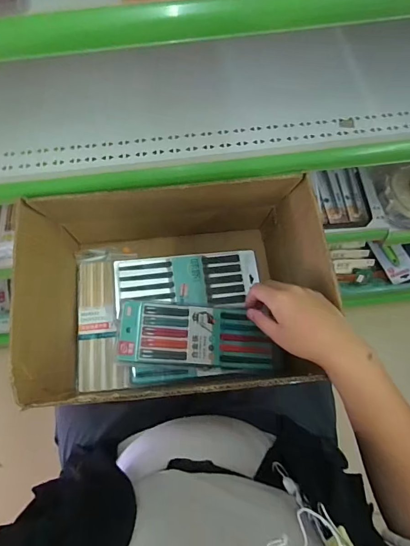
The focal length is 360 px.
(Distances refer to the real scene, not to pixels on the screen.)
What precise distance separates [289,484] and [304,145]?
430mm

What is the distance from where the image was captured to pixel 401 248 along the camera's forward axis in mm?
1254

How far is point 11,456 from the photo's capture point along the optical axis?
1.285 m

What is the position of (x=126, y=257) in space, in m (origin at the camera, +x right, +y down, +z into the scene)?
(-0.165, -0.035, 0.749)

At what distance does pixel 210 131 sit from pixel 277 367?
0.449 meters

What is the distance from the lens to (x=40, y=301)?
1.768 ft

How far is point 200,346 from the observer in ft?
2.220

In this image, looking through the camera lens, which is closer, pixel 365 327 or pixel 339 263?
pixel 339 263

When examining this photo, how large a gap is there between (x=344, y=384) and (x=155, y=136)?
0.421 m

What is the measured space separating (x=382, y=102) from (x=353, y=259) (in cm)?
75.8

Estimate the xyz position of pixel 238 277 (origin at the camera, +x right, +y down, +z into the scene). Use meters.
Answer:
(0.068, 0.005, 0.751)

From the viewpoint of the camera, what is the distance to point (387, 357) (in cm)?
163.5

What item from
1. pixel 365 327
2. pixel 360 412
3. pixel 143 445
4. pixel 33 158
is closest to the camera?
pixel 360 412

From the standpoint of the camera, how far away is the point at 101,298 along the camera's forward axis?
730mm

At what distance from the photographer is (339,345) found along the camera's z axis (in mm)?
450

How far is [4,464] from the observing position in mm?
1283

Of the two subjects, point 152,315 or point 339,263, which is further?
point 339,263

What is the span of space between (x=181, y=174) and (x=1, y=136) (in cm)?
29.5

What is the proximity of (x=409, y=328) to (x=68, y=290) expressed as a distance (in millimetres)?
1375

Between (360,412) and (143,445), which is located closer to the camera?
(360,412)

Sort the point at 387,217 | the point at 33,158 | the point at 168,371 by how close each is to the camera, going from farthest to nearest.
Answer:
the point at 387,217, the point at 168,371, the point at 33,158

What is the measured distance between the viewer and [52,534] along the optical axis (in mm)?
300

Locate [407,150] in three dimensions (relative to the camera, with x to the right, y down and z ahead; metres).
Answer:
(0.299, -0.185, 0.535)
